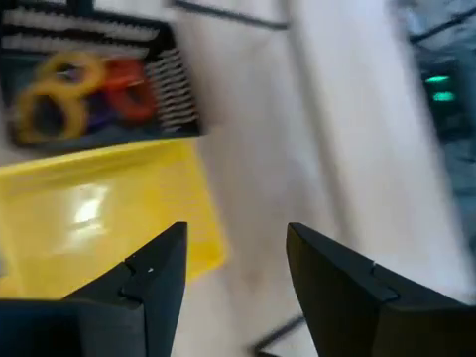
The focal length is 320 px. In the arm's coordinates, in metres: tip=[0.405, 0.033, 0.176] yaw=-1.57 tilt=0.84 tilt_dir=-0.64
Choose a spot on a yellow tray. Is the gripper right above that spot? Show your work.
Yellow tray: pixel (75, 207)
Going straight down, the gripper lands at: (90, 256)
Error right in the image ≈ -0.016 m
Error up in the image ≈ 0.038 m
Image right, in the arm's axes = (cos(yaw), sin(yaw)) = (cos(-1.57), sin(-1.57)) = (0.001, -1.000)
Image up, in the arm's axes = (-sin(yaw), cos(yaw)) = (1.000, 0.001)
Move = error right · image right + error up · image up = -0.016 · (0.001, -1.000) + 0.038 · (1.000, 0.001) = (0.038, 0.016) m
Target = tip + move = (0.405, 0.033) + (0.038, 0.016) = (0.443, 0.049) m
Length of the move = √(0.038² + 0.016²) = 0.041 m
Lined up (within 0.02 m)? 0.041 ≥ 0.02, so no
